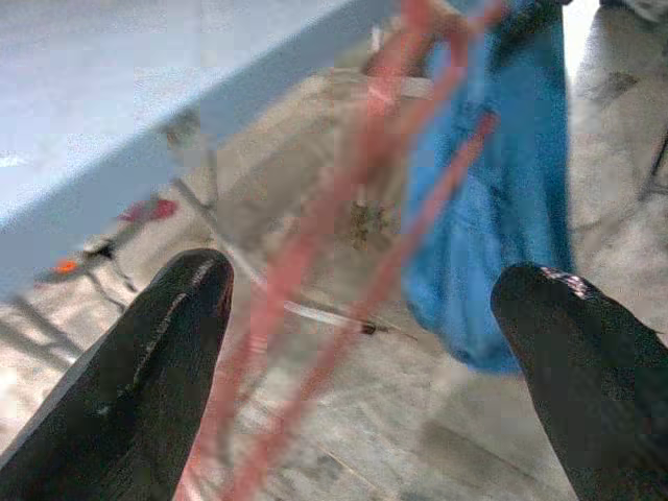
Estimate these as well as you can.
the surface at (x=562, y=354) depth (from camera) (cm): 7.6
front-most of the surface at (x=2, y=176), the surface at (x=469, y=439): surface at (x=2, y=176)
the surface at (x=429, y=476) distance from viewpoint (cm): 78.7
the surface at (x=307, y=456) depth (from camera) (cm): 84.3
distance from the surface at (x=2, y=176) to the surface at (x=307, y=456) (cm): 74.7
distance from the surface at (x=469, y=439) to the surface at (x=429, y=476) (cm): 10.4
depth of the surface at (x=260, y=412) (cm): 92.1
